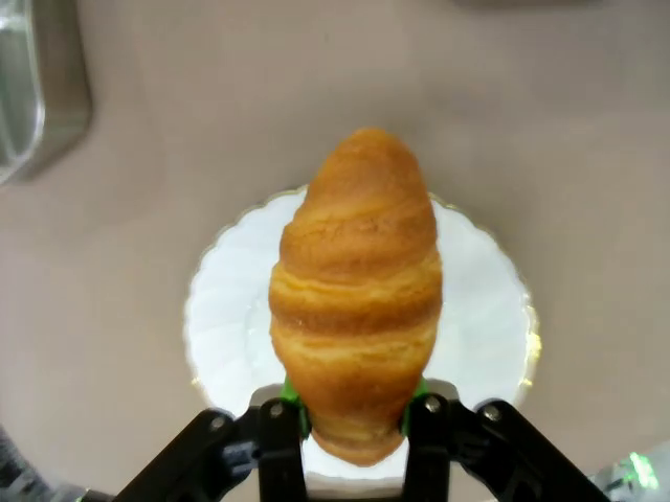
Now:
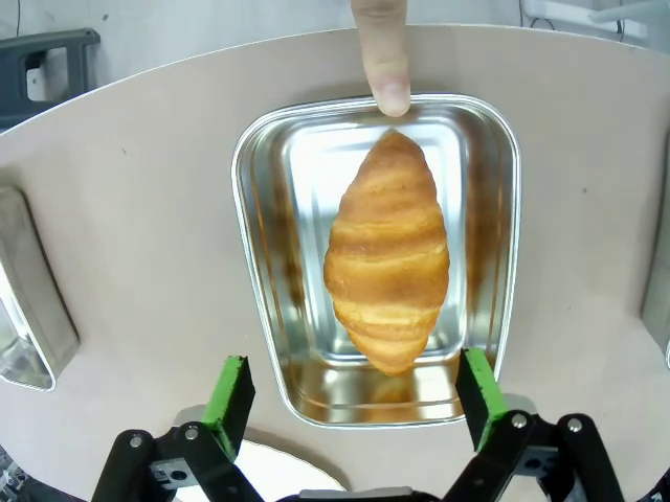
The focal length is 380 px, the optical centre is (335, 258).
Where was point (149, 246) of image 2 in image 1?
out of view
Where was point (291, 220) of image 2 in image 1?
out of view
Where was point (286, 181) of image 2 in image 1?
out of view
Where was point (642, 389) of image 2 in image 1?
out of view
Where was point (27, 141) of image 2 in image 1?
out of view
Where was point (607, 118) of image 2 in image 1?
out of view
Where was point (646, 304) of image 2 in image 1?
out of view
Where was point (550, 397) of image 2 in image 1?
out of view
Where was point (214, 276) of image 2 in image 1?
out of view
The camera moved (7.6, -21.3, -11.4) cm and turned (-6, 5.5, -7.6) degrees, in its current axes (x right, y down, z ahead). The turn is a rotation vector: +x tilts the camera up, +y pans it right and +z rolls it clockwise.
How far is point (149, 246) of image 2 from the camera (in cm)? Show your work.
Match in image 1: out of view, so can't triangulate
Estimated depth ≈ 23.9 cm
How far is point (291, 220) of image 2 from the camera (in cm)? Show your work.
Match in image 1: out of view, so can't triangulate
Estimated depth ≈ 21.2 cm
